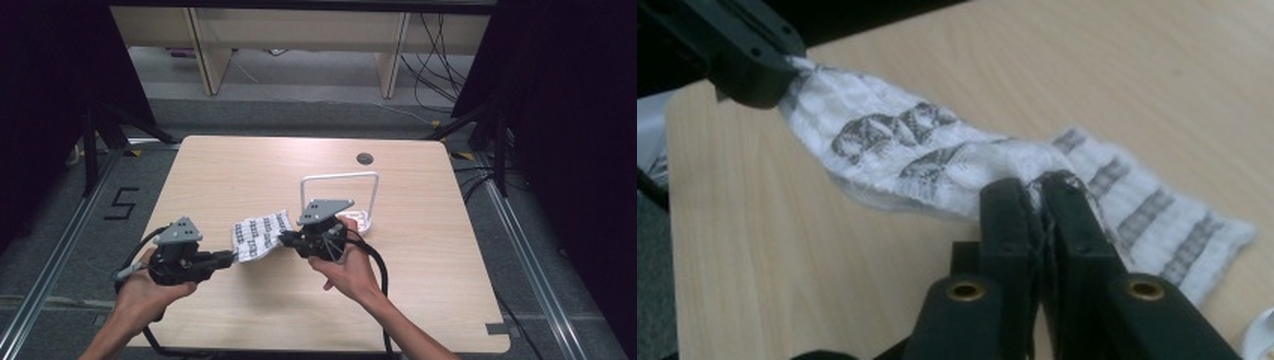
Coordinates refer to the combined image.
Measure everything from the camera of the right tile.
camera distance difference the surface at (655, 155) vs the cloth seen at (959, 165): 1187 millimeters.
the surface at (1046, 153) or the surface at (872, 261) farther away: The surface at (872, 261).
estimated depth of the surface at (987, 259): 76 millimeters.
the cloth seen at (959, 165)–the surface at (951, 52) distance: 304 millimeters.
